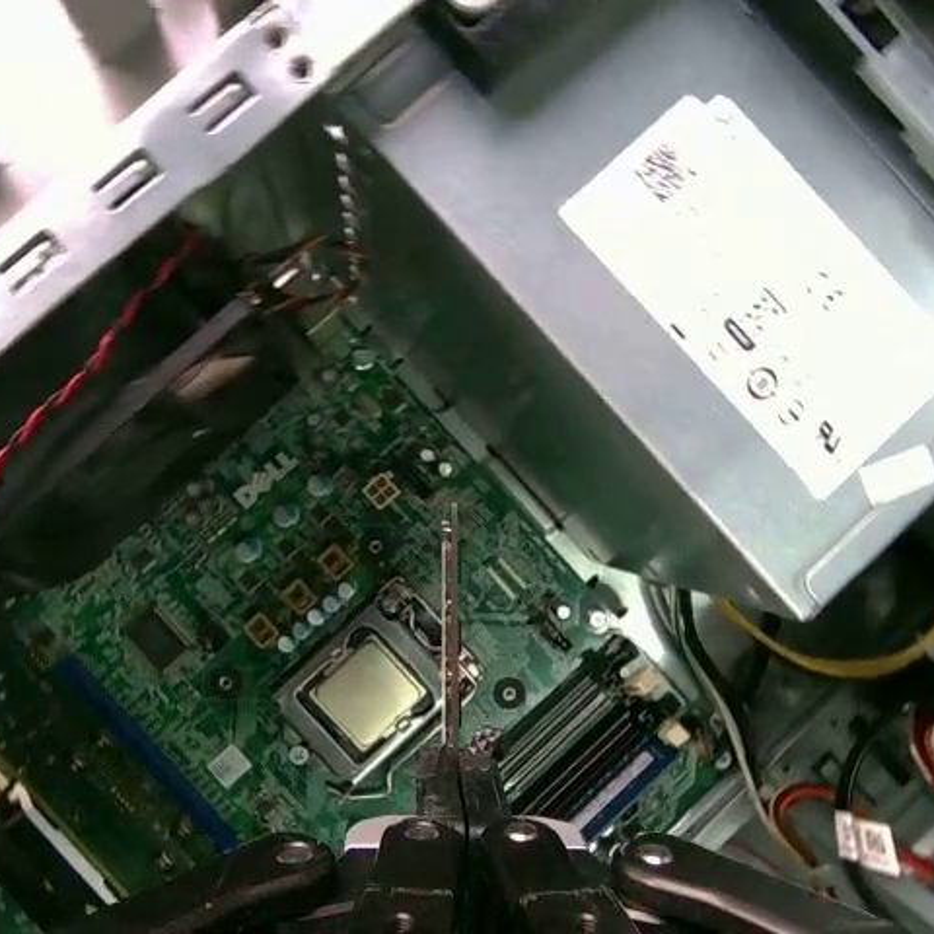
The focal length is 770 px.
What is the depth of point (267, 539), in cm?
28.9
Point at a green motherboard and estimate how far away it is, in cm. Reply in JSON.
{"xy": [230, 685], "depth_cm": 28.6}
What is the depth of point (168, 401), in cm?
17.2
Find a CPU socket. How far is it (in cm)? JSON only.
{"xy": [360, 699], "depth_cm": 28.2}
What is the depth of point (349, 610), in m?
0.29
